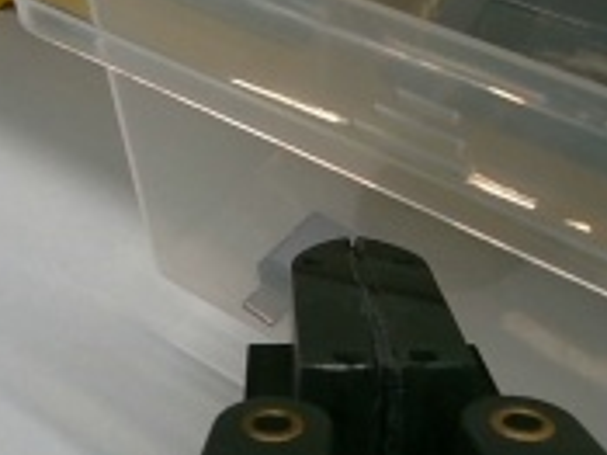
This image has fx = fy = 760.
Report the depth value at the spot at pixel column 22, row 296. Answer: roughly 18.1 centimetres
Which has the larger distance to the camera, the spot at pixel column 36, row 53 or the spot at pixel column 57, row 296? Answer: the spot at pixel column 36, row 53
is the spot at pixel column 216, row 362 closer than 30 centimetres to the camera
(Y/N) Answer: Y
Give me the range from the camera to the spot at pixel column 46, row 203. Answer: roughly 20.2 centimetres
Need depth of the spot at pixel column 334, row 356 from the camera. Answer: roughly 8.0 centimetres
What is the distance between the camera and the spot at pixel column 303, row 442? Answer: roughly 6.8 centimetres
